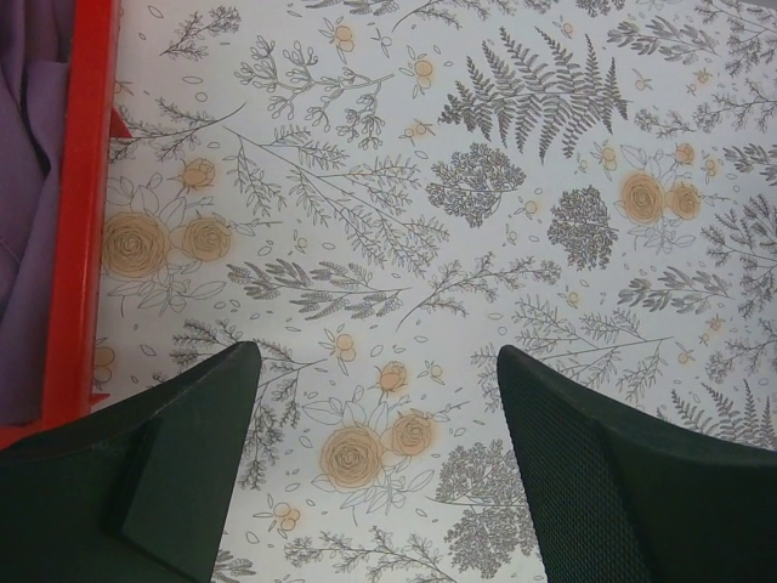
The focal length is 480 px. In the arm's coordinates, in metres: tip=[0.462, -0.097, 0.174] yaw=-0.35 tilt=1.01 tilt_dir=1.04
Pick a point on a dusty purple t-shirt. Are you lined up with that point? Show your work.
Dusty purple t-shirt: at (37, 27)
Going straight down, the gripper lands at: (310, 350)
Gap right in the picture ≈ -0.138 m
Gap up in the picture ≈ 0.151 m
Picture right, in the arm's axes = (cos(yaw), sin(yaw)) = (cos(-0.35), sin(-0.35)) = (0.939, -0.343)
Picture up, in the arm's axes = (-sin(yaw), cos(yaw)) = (0.343, 0.939)
Move = gap right * picture right + gap up * picture up = -0.138 * (0.939, -0.343) + 0.151 * (0.343, 0.939) = (-0.078, 0.189) m
New position = tip + move = (0.462, -0.097) + (-0.078, 0.189) = (0.384, 0.092) m
Length of the move = sqrt((-0.078)^2 + 0.189^2) = 0.204 m
Lined up (within 0.02 m)? 0.204 >= 0.02, so no
